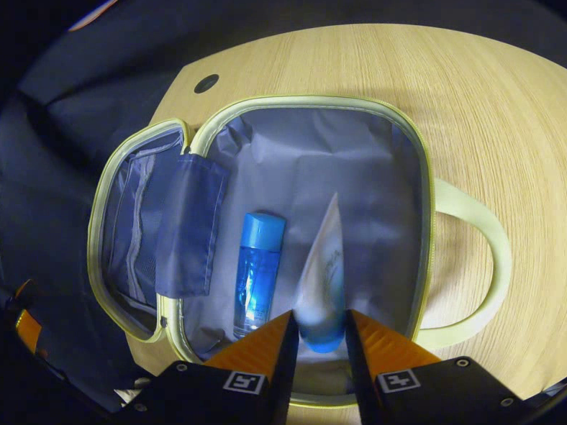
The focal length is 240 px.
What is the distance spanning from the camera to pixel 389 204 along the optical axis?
18.0 centimetres

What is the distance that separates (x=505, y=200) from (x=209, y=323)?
0.351 m

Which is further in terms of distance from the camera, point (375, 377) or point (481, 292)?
point (481, 292)

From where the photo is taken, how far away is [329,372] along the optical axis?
159mm

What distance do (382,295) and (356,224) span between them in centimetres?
7.3

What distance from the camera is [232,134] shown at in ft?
0.751

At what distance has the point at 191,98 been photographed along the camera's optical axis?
370 mm

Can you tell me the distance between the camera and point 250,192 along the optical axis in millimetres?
238

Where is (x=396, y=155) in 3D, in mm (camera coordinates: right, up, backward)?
(97, 57, -178)

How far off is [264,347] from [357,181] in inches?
6.62

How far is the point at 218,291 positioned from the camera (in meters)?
0.219

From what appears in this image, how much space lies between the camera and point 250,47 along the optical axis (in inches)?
13.75

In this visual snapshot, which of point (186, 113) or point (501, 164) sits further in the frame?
point (186, 113)

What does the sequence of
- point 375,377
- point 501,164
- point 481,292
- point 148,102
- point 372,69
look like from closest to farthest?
1. point 375,377
2. point 481,292
3. point 501,164
4. point 372,69
5. point 148,102

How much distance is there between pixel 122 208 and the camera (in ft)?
0.962

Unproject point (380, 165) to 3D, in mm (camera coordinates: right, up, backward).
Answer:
(86, 49, -190)

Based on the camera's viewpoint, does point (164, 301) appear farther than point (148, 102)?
No

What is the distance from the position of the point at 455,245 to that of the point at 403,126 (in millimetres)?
132

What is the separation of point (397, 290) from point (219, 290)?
0.555 ft

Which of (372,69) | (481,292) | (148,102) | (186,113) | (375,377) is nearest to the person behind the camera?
(375,377)

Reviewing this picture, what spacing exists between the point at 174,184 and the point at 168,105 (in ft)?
1.120

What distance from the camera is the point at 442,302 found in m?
0.160

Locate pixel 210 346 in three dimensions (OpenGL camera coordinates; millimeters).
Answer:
(-81, -153, -191)
